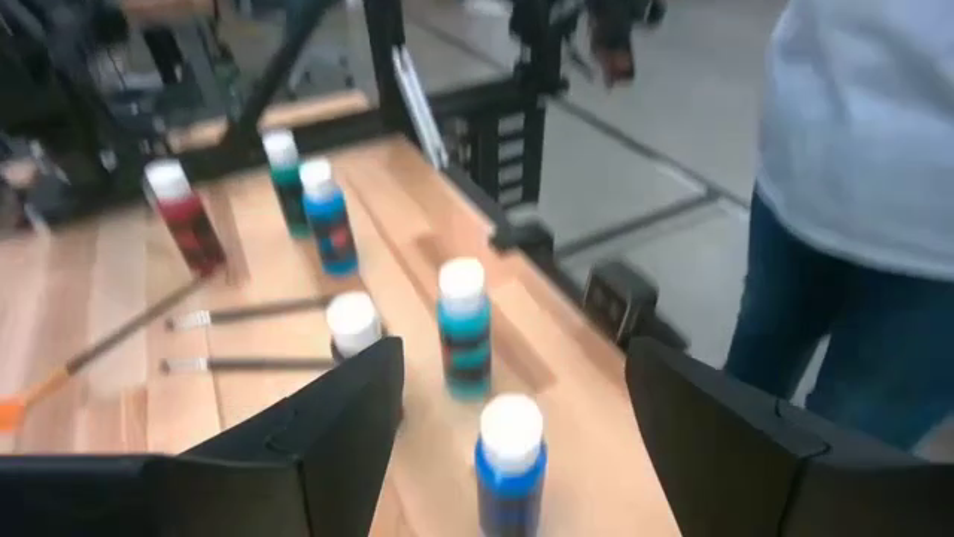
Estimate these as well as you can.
Input: Should I tell a person facing the camera to turn to their left from the small red bottle located at x=176, y=202 to find the lilac-blue bottle located at x=512, y=448?
Output: yes
Input: Towing the lilac-blue bottle located at x=512, y=448 and the small red bottle located at x=176, y=202 away from the lens together, is the lilac-blue bottle located at x=512, y=448 the trailing one?
Output: yes
Input: If the arm drove the camera straight at either of the small red bottle located at x=176, y=202 or the lilac-blue bottle located at x=512, y=448 at the same speed, which would leave more time to stop before impact?
Output: the small red bottle
Input: Suppose a tracker confused the two and placed the white cap located at x=512, y=418 at the small red bottle located at x=176, y=202's location. In the image, is its error toward the left or right?
Output: left
Input: Trimming the image upward from its lower edge, which of the small red bottle located at x=176, y=202 or the lilac-blue bottle located at x=512, y=448 is the last to be trimmed off?
Output: the small red bottle
